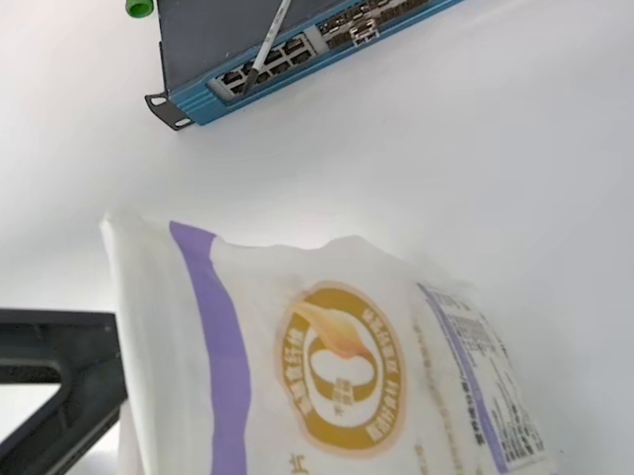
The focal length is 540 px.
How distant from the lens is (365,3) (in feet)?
1.048

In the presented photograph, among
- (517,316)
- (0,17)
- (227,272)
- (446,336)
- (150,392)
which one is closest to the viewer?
(150,392)

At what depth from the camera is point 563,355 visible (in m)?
0.278

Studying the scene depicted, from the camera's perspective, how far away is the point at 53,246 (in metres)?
0.400

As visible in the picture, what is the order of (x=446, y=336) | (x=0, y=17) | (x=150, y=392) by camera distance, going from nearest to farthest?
(x=150, y=392), (x=446, y=336), (x=0, y=17)

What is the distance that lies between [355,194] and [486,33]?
0.343 feet

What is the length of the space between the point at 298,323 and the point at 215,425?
40mm

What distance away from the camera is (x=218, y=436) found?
0.359 ft

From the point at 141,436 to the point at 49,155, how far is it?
1.327 feet

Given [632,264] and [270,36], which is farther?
[270,36]

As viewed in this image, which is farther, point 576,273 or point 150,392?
point 576,273

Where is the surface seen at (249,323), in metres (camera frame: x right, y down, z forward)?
(-0.017, 0.019, 0.130)

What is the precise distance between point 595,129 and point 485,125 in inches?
1.75

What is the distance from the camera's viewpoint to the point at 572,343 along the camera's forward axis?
0.911 feet

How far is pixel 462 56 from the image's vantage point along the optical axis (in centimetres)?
32.7

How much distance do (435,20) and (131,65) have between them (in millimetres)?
232

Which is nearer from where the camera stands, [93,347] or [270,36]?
[93,347]

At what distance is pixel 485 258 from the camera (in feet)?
0.974

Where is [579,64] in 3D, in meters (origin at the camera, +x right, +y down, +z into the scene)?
(0.119, -0.079, 0.307)

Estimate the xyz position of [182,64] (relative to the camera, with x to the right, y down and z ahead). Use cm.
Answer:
(-8.8, -10.7, 34.0)

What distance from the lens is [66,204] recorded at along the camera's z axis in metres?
0.406

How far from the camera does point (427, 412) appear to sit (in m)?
0.172
